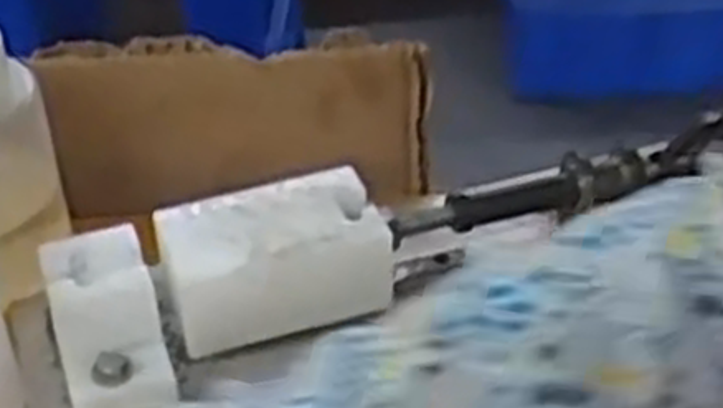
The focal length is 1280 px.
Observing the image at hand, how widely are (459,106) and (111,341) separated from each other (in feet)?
4.544

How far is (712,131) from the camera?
0.452 metres

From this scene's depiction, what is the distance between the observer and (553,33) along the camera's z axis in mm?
1640

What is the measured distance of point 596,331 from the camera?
0.307 meters

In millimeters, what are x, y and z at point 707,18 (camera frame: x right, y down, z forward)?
(427, -230, 1621)

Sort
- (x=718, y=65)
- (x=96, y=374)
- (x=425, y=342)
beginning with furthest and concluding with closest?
(x=718, y=65), (x=96, y=374), (x=425, y=342)

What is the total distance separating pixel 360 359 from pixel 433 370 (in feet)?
0.055

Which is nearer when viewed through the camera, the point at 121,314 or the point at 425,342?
the point at 425,342

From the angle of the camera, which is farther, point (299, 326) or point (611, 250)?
point (299, 326)

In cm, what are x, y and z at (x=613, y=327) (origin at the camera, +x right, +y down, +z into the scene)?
(5.9, 2.9, 30.9)

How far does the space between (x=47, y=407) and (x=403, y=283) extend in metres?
0.126

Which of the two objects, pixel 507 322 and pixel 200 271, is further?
pixel 200 271

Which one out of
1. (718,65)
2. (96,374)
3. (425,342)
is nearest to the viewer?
(425,342)

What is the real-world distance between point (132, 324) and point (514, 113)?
139.6 centimetres

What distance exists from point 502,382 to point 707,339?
0.189 ft

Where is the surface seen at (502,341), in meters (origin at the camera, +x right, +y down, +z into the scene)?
(0.032, 0.032, 0.300)

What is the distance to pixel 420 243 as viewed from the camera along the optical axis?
452 millimetres

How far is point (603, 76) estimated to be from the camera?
172.8cm

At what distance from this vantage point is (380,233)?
1.364 ft

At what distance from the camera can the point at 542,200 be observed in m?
0.445

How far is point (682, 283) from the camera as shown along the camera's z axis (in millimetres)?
319

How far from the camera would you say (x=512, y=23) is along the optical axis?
1.662m

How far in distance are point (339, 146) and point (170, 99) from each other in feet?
0.226
